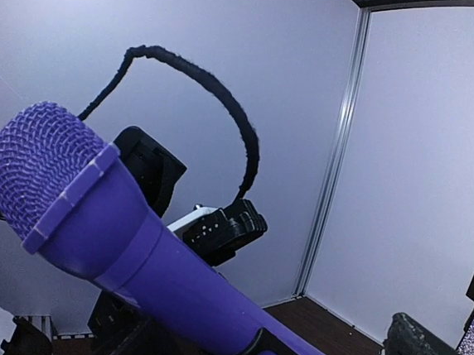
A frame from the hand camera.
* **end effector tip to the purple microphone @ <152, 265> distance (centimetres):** 5.4
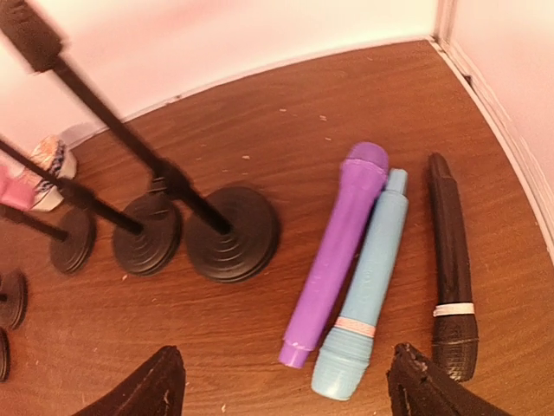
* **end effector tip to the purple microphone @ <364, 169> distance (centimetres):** 22.4
